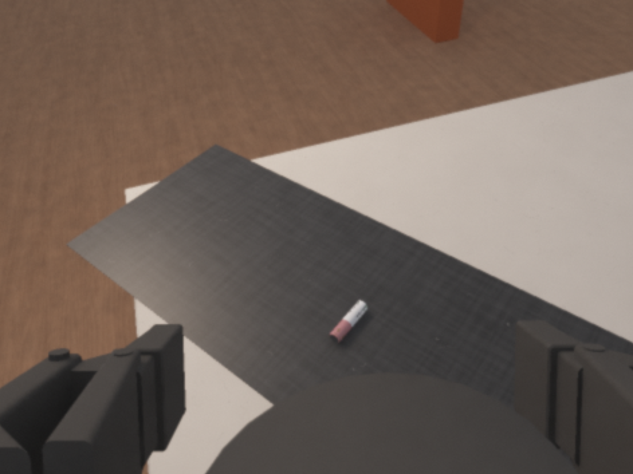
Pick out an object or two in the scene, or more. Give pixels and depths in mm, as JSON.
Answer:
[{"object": "battery", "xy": [348, 322], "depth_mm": 459}]

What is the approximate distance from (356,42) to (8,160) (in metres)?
1.582

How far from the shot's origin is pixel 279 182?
2.011 feet

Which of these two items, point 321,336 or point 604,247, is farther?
point 604,247

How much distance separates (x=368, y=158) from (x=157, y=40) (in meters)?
2.319

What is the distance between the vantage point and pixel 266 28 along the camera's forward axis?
2.626 metres

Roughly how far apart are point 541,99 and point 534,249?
0.290 m

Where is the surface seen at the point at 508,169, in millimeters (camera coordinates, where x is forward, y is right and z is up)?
(611, 223, 79)

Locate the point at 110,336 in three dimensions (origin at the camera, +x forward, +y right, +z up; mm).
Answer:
(1345, -529, -256)

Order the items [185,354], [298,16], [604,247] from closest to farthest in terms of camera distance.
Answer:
1. [185,354]
2. [604,247]
3. [298,16]

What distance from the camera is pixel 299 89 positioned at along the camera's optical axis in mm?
2181

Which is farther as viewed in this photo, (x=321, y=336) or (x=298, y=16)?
(x=298, y=16)

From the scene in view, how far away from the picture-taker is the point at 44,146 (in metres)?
1.972

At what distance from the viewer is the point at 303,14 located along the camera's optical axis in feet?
8.964

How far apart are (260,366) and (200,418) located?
0.206ft

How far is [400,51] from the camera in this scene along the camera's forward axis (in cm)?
237.3

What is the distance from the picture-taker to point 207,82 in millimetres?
2262

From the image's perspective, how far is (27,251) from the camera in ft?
5.177
